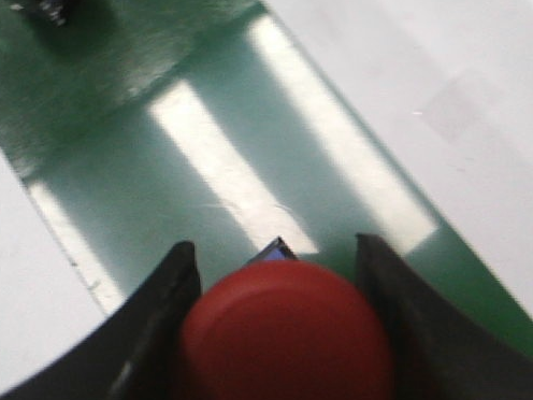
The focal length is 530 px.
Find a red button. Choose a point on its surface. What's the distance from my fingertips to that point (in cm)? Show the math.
Where the fingertips would meet: pixel (286, 281), depth ≈ 11.7 cm
Red button: pixel (284, 333), depth ≈ 8.3 cm
Forward = object depth - fingertip depth = 8.3 - 11.7 = -3.4 cm
Right of the fingertips ≈ -0.1 cm
Down from the fingertips ≈ -0.1 cm
Straight-line distance = √(forward² + right² + down²) = √((-3.4)² + (-0.1)² + (-0.1)²) = 3.4 cm
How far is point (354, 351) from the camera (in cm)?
8.3
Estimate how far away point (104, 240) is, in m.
0.246
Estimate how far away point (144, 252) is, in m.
0.244
